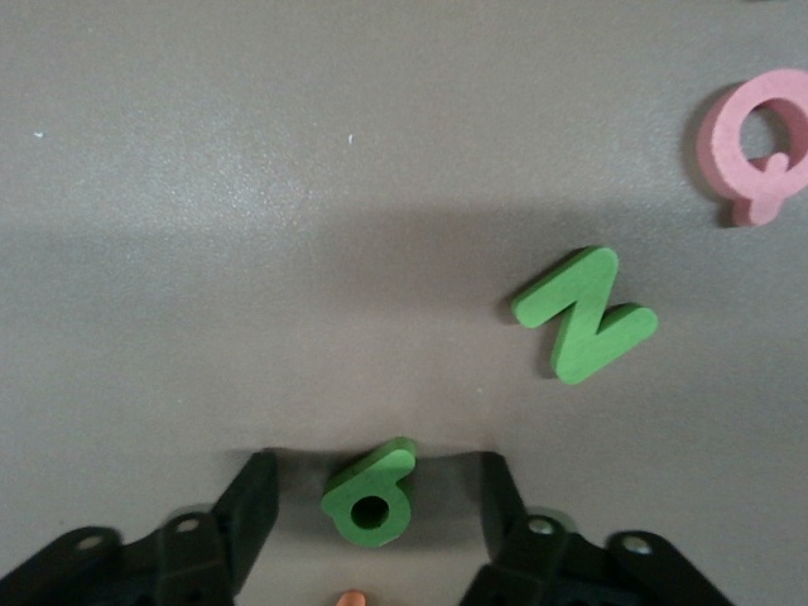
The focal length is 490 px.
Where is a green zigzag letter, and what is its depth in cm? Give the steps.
Position in the image: (594, 335)
Edge pixels: (555, 270), (616, 358)
Size in pixels = √((616 - 555)² + (358 - 270)²) = 107 px
Real size ≈ 3.0 cm
Depth = focal length × real size / size in pixels = 490 × 3.0 / 107 = 13.7 cm
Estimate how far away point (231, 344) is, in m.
0.147
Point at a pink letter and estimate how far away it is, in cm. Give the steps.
Position in the image: (759, 183)
Edge pixels: (752, 80), (752, 225)
Size in pixels = 225 - 80 = 145 px
Real size ≈ 3.7 cm
Depth = focal length × real size / size in pixels = 490 × 3.7 / 145 = 12.5 cm
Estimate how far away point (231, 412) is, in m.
0.151
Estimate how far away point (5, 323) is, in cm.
14.8
